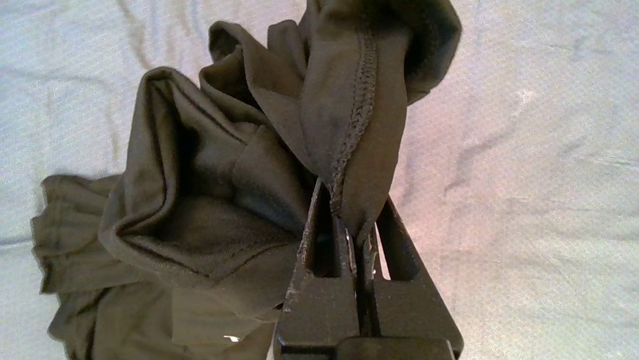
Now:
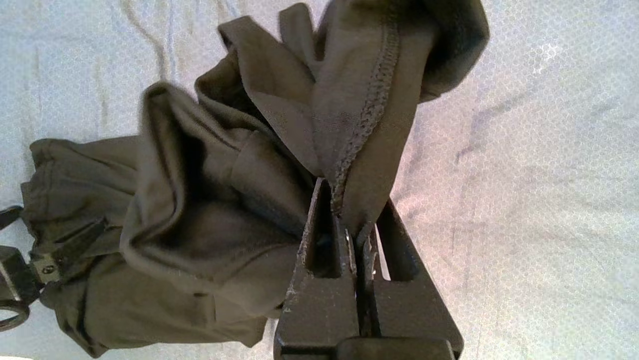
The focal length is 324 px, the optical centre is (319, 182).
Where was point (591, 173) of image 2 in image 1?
[563, 204]
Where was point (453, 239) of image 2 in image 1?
[442, 266]
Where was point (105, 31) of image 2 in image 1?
[116, 73]
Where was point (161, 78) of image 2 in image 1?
hidden
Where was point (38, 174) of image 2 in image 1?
[48, 209]
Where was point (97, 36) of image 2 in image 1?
[108, 77]
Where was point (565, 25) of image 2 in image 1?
[538, 73]
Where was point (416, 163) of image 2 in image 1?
[408, 197]
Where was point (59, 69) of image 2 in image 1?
[71, 108]
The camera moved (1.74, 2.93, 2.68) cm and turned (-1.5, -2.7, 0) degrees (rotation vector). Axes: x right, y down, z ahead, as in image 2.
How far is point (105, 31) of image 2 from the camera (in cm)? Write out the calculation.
In image 1: (116, 73)
Lens distortion: small
With the camera's turn undone = (116, 73) rotated by (1.5, 2.7, 0) degrees = (135, 67)
Shift in y = 67 - 31 = 36 px
Pixels from centre = 67 - 182 = -115 px
Depth = (focal length * move down - pixels from centre * move ahead) / shift = (324 * 2.93 - (-115) * 2.68) / 36 = (949.32 - (-308.2)) / 36 = 1257.52 / 36 = 34.9 cm
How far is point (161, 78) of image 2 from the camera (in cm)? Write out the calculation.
In image 1: hidden, so can't triangulate
Estimated depth ≈ 36.9 cm
